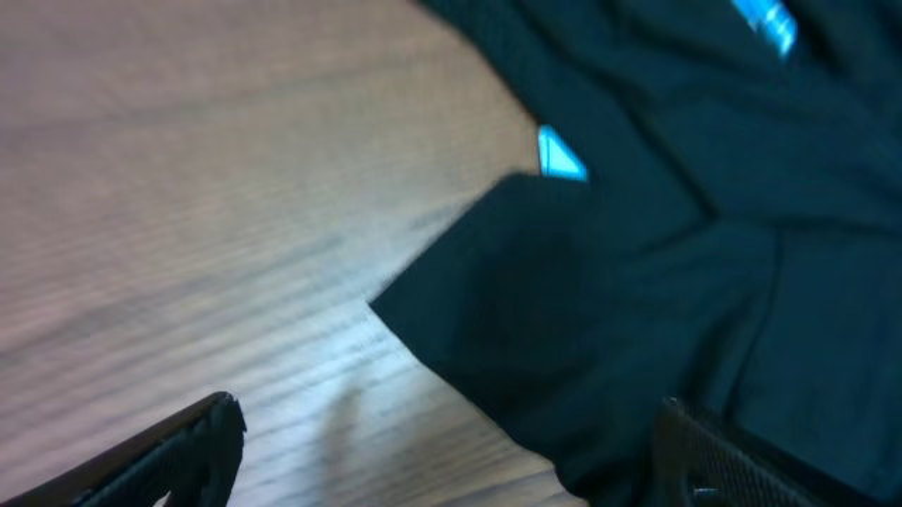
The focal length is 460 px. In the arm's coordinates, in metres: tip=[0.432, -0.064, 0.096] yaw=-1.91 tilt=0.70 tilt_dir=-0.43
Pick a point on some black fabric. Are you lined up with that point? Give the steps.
Black fabric: pixel (691, 279)
Going straight down, the gripper lands at: (428, 397)
Error right in the image: about 0.115 m
Error up in the image: about 0.050 m
Image right, in the arm's axes = (cos(yaw), sin(yaw)) = (cos(-1.91), sin(-1.91)) = (-0.333, -0.943)
Image up, in the arm's axes = (-sin(yaw), cos(yaw)) = (0.943, -0.333)
Move = error right * image right + error up * image up = 0.115 * (-0.333, -0.943) + 0.050 * (0.943, -0.333) = (0.009, -0.125) m
Goal = tip + move = (0.432, -0.064) + (0.009, -0.125) = (0.441, -0.189) m
Length of the move = sqrt(0.009^2 + (-0.125)^2) = 0.125 m
Lined up (within 0.02 m)? 0.125 >= 0.02, so no
